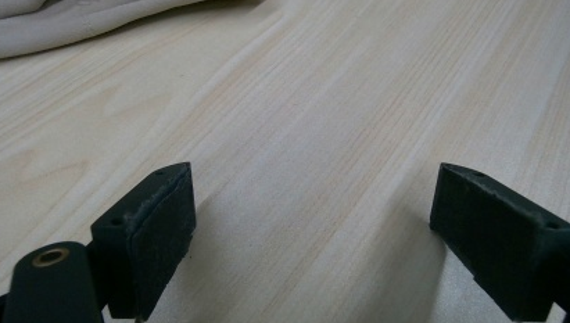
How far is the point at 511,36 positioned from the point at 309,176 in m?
0.128

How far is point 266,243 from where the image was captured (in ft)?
0.333

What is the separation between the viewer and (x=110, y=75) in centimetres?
13.6

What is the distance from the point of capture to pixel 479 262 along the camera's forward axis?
2.94 inches

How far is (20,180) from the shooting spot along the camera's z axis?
11.2 centimetres

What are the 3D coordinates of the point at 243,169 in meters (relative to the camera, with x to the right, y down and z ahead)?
(-0.016, 0.003, 0.114)

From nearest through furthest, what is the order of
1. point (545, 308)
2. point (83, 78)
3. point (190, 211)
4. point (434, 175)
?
point (545, 308), point (190, 211), point (434, 175), point (83, 78)

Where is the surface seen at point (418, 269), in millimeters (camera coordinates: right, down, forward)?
(43, 35, 97)

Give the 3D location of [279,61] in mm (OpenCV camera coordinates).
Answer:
(-3, -47, 140)

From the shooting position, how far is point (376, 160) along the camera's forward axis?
11.6 centimetres

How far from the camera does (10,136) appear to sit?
0.396 feet

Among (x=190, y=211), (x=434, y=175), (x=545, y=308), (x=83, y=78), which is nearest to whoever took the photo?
(x=545, y=308)

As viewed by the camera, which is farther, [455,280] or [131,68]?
[131,68]

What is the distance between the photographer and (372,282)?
96 mm

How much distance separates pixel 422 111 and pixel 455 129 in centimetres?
1.5

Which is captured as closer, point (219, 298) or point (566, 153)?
point (219, 298)

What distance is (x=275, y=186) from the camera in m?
0.111

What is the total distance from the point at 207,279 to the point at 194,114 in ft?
0.216

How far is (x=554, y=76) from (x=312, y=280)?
14.3 centimetres

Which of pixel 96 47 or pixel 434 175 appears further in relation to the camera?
pixel 96 47

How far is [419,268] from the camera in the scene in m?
0.097

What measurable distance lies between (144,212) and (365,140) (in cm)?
8.6

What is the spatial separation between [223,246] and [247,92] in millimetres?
66
